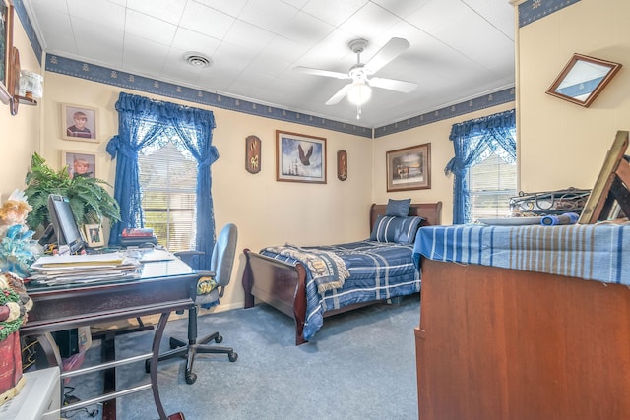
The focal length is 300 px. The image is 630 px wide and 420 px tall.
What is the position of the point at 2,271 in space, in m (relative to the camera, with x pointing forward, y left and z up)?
(1.17, 1.22, -0.24)

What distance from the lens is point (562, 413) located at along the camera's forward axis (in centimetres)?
75

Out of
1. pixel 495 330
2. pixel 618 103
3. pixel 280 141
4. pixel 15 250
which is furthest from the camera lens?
pixel 280 141

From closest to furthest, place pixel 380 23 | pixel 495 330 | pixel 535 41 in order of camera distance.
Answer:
pixel 495 330 → pixel 535 41 → pixel 380 23

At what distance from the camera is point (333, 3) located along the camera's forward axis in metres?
2.07

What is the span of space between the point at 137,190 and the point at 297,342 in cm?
222

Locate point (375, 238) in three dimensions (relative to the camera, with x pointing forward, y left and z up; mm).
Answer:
(4516, -919, -433)

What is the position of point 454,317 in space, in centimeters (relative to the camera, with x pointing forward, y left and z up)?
(99, -46, -36)

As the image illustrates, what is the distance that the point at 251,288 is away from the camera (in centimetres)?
368

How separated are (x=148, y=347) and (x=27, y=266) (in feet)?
5.45

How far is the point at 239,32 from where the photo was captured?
7.98 ft

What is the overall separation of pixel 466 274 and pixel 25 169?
2.94 meters

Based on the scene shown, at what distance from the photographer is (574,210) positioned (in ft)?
3.20

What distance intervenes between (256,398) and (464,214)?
127 inches

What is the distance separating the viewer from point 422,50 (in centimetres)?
271

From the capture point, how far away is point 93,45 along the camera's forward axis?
8.61 ft

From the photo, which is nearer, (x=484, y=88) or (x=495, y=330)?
(x=495, y=330)

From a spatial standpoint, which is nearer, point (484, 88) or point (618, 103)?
point (618, 103)

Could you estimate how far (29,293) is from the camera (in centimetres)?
114

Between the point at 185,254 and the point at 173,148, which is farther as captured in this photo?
the point at 173,148

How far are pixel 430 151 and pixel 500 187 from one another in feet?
3.49

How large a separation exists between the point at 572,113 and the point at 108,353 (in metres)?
3.62

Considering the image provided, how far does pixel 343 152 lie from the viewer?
15.7ft
